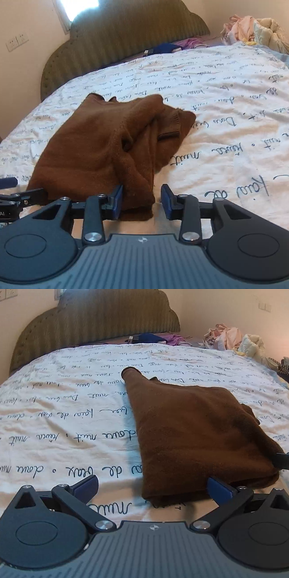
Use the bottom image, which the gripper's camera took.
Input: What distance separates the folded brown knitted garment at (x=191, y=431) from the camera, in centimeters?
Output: 19.7 cm
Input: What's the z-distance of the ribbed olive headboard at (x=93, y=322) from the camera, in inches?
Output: 39.7 in
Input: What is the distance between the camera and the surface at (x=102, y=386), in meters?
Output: 0.371 m
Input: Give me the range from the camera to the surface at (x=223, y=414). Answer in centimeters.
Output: 23.3 cm
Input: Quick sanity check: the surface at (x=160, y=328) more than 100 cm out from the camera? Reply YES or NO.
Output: YES
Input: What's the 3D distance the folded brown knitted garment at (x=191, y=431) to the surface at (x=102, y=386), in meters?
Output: 0.258 m
